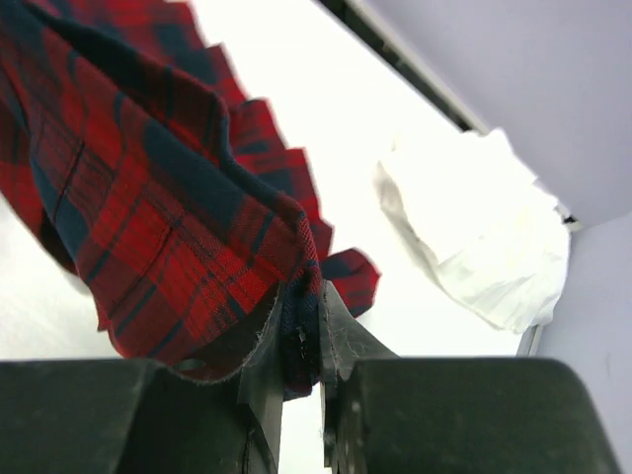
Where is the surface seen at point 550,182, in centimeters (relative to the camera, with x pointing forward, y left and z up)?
(63.8, -38.3, 9.5)

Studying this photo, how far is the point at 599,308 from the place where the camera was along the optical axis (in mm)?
514

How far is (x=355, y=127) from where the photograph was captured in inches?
20.48

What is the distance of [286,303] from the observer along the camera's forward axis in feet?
0.41

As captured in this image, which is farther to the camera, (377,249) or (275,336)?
(377,249)

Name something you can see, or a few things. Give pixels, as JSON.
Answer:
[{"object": "fabric", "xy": [148, 197]}]

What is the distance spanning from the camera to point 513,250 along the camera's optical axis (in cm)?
48.8

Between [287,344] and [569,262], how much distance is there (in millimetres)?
645

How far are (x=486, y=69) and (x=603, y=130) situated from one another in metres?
0.18

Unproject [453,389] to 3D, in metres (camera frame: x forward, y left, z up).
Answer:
(0.032, -0.011, -0.013)

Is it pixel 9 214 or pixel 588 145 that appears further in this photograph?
pixel 588 145

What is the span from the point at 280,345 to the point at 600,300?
0.57 meters

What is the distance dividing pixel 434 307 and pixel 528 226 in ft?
0.53

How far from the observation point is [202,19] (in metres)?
0.47

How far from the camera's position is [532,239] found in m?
0.49

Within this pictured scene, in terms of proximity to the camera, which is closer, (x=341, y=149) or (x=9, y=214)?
(x=9, y=214)

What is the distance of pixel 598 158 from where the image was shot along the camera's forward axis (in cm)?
56.2

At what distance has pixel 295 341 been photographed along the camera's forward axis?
0.401ft
